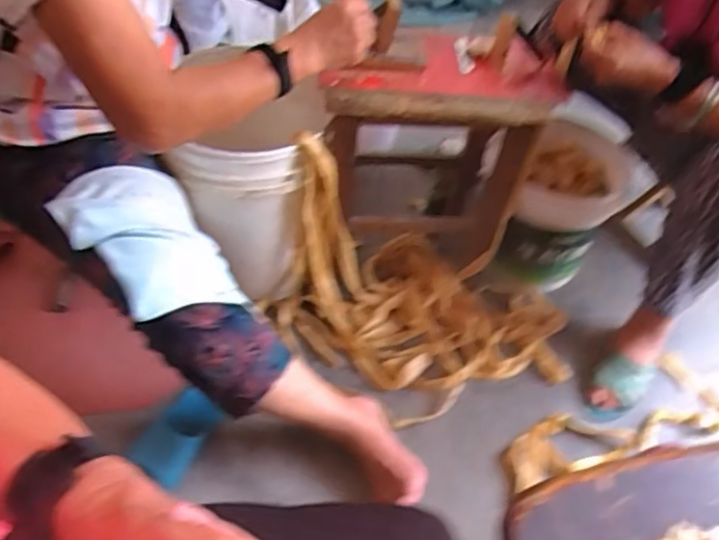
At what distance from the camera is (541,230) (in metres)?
1.117

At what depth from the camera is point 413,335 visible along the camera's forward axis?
112.9 cm

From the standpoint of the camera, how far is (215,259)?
2.607 feet

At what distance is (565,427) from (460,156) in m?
0.567

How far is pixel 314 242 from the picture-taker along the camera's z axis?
3.436 feet

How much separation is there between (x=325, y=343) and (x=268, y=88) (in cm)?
49.8

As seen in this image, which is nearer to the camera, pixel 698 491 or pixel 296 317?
pixel 698 491

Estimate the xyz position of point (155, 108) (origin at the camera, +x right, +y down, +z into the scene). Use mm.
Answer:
(-239, -189, 727)

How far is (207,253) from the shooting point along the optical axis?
2.576 feet

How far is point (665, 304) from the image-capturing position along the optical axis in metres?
0.969

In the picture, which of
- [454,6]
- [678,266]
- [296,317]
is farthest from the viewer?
[454,6]

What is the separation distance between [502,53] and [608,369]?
57.4cm

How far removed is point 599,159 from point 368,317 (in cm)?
56.5

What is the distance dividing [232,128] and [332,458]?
64.2 cm

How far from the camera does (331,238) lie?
3.424 ft

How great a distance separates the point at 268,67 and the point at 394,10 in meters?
0.262

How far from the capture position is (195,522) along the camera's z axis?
0.292 metres

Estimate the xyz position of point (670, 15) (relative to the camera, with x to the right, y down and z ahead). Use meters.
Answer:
(0.550, -0.449, 1.096)

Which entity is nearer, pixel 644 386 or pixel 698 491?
pixel 698 491

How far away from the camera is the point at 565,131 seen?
125.0 cm

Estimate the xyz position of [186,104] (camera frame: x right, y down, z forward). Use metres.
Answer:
(-0.205, -0.196, 0.735)

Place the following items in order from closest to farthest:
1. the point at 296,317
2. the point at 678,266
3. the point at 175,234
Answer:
the point at 175,234 < the point at 678,266 < the point at 296,317

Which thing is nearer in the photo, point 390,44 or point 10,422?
point 10,422
